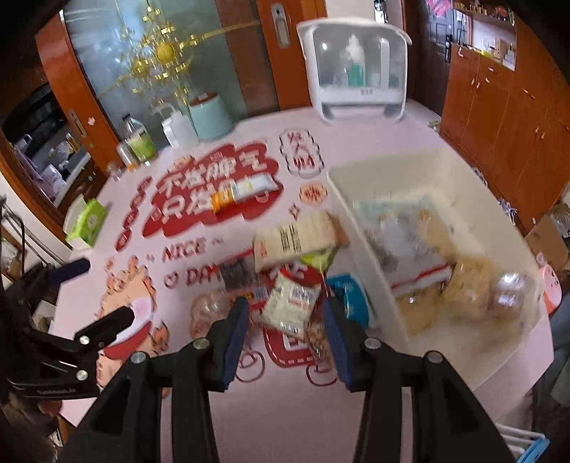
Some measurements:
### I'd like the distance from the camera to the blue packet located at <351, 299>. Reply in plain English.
Relative to the camera, the blue packet located at <351, 299> sits at a depth of 242 mm.

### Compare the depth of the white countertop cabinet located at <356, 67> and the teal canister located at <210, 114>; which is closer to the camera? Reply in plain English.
Of the two, the white countertop cabinet located at <356, 67> and the teal canister located at <210, 114>, the one nearest the camera is the white countertop cabinet.

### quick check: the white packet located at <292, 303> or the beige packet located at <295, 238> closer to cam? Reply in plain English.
From the camera's viewpoint, the closer of the white packet located at <292, 303> and the beige packet located at <295, 238> is the white packet.

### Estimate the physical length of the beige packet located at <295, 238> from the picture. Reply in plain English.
Judging from the image, the beige packet located at <295, 238> is about 123 mm long.

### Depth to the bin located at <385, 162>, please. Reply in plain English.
The photo places the bin located at <385, 162> at a depth of 287 mm.

